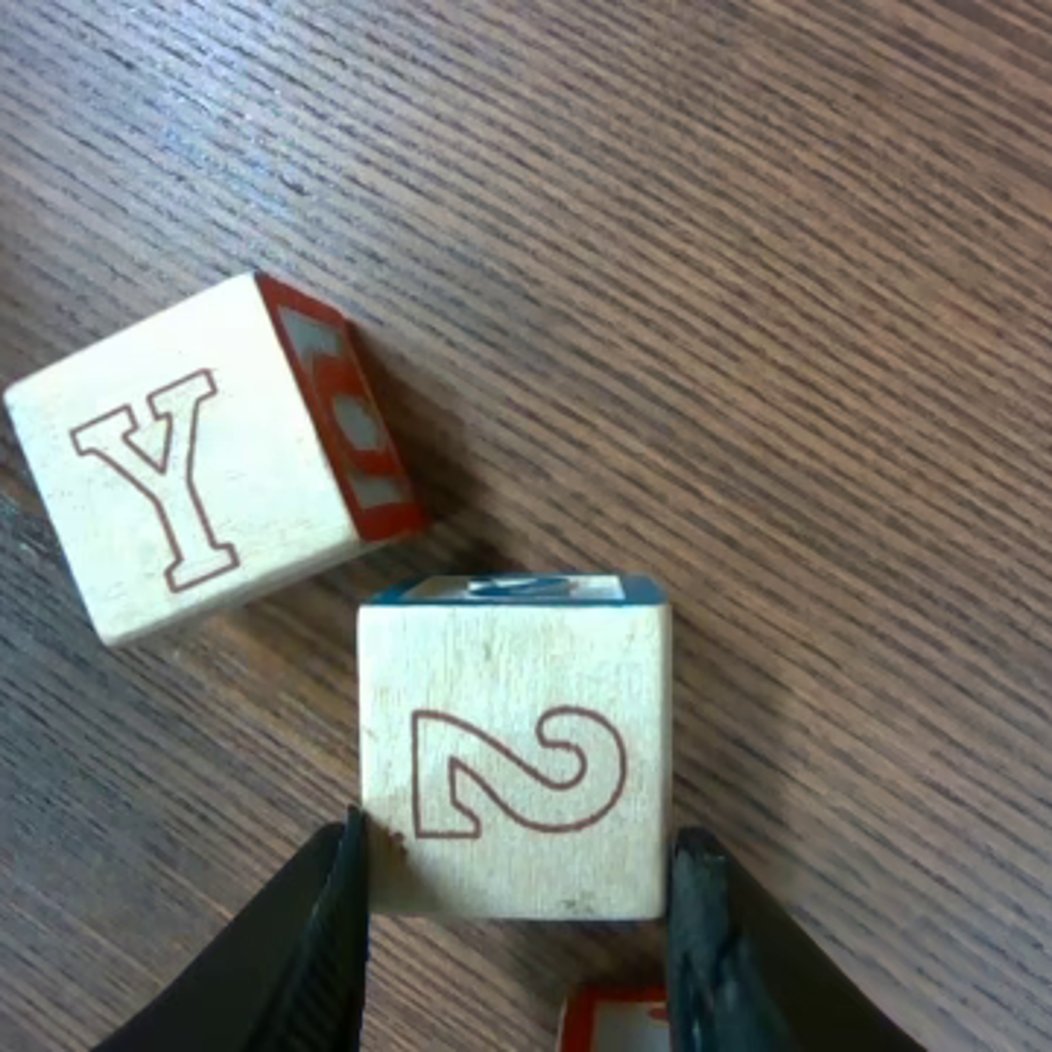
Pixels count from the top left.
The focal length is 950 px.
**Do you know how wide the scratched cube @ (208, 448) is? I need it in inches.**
1.4 in.

